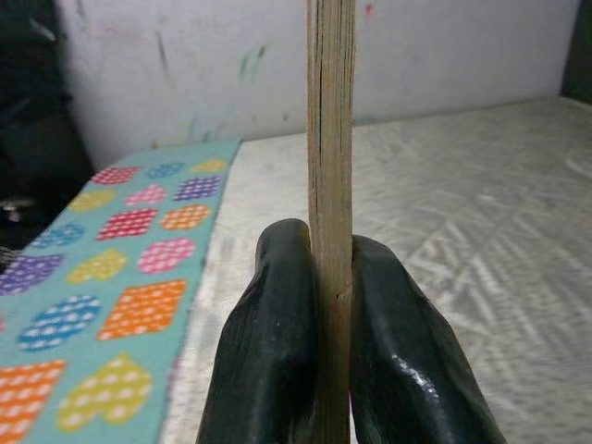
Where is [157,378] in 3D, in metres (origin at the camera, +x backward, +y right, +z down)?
(-0.539, -0.205, 0.226)

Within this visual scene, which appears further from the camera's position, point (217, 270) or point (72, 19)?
point (72, 19)

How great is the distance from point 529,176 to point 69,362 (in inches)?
40.44

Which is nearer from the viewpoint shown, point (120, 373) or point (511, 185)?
point (120, 373)

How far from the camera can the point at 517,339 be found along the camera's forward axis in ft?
1.690

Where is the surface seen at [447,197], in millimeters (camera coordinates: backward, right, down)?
(-865, 340, -56)

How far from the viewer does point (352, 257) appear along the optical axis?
0.081m

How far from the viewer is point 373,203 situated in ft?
2.911

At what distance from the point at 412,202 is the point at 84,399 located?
72.2 cm

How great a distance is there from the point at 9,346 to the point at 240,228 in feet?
1.557

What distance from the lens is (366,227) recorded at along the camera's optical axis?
2.638 ft

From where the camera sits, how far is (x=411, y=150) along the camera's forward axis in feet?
3.744

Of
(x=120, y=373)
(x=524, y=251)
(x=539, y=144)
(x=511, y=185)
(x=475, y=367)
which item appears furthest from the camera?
(x=539, y=144)

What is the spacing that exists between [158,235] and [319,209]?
2.908ft

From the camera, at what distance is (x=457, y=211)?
31.87 inches

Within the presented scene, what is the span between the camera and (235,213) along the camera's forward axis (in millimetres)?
942

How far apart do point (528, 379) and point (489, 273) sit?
0.205 m

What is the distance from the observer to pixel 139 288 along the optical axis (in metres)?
0.733

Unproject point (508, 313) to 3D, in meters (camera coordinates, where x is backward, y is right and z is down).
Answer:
(-0.555, 0.309, 0.135)

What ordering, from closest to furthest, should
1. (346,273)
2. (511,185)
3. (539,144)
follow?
(346,273) < (511,185) < (539,144)

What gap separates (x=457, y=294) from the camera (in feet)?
1.968

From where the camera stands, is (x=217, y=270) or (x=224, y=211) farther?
(x=224, y=211)

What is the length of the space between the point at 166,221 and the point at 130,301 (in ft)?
0.941
